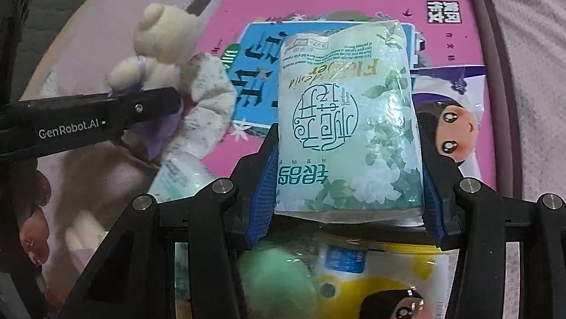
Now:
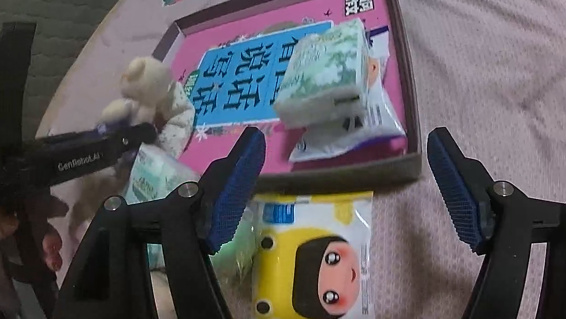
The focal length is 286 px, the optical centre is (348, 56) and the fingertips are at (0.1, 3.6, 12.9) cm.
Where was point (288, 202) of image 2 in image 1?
[359, 248]
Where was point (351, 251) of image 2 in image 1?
[425, 307]
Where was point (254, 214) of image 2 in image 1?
[312, 253]
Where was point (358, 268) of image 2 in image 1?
out of view
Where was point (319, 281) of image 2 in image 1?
out of view
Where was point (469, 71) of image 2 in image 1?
[554, 121]
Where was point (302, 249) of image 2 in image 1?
[370, 301]
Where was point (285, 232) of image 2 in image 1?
[351, 281]
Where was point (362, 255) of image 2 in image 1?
[436, 312]
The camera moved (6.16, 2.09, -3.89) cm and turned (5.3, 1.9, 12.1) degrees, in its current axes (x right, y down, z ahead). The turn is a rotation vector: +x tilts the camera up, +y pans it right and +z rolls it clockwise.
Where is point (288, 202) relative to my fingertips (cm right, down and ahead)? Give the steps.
In image 1: (359, 248)
Lens distortion: too large to triangulate
Estimated depth ~ 16.0 cm
Right of the camera ~ -3.8 cm
Down from the camera ~ 9.1 cm
From the fingertips = (right, down, depth) - fingertips = (-3.8, 9.1, 16.0) - (0.1, 3.6, 12.9) = (-3.9, 5.5, 3.1) cm
Between the fingers? no
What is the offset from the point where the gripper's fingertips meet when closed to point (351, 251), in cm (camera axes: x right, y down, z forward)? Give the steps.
In image 1: (425, 307)
Lens distortion: too large to triangulate
Estimated depth ~ 12.9 cm
Right of the camera ~ 0.1 cm
Down from the camera ~ 10.5 cm
From the fingertips = (right, down, depth) - fingertips = (0.1, 10.5, 12.9) - (0.1, 3.6, 12.9) = (0.0, 6.9, 0.0) cm
Between the fingers? no
